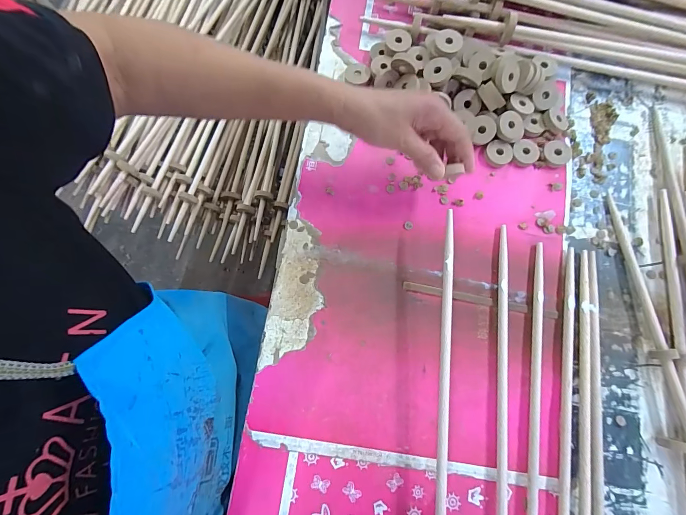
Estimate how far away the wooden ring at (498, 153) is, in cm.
43.7
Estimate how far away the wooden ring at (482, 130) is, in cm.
42.9
